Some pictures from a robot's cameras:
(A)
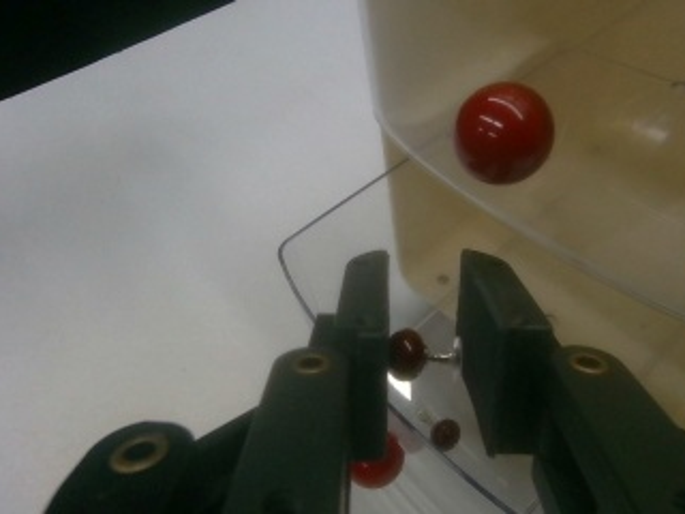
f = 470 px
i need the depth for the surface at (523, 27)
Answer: 16.2 cm.
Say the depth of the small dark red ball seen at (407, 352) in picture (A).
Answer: 9.7 cm.
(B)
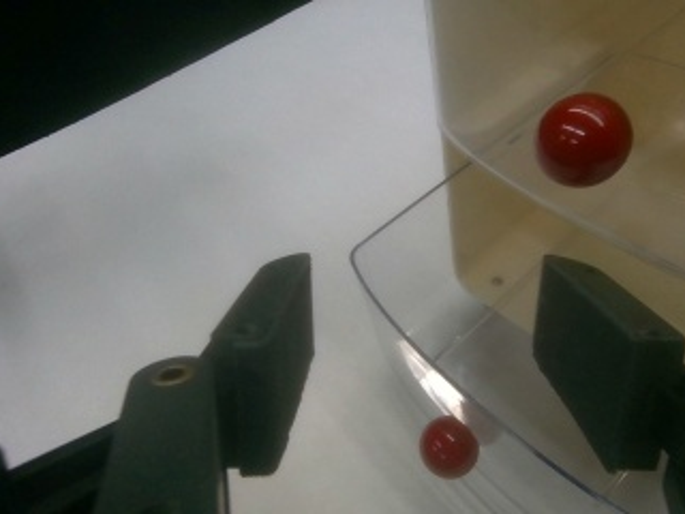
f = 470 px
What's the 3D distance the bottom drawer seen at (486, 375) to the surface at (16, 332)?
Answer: 27.1 cm.
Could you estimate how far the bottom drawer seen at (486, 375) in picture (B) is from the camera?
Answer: 20.3 cm.
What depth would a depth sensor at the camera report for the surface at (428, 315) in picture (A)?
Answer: 21.8 cm.
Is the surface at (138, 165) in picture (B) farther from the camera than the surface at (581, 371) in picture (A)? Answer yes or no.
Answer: Yes.
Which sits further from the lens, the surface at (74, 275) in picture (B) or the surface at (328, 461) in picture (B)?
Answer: The surface at (74, 275) in picture (B).
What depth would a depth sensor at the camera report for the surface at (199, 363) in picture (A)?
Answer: 22.4 cm.
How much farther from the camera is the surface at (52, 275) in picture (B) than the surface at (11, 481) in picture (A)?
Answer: 11.3 cm.
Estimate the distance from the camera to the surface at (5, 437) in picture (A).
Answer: 21.9 cm.
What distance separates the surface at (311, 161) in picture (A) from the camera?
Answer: 30.7 cm.
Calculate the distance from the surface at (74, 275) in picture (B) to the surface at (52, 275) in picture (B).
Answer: 1.7 cm.
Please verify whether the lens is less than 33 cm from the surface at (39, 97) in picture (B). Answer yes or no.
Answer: No.
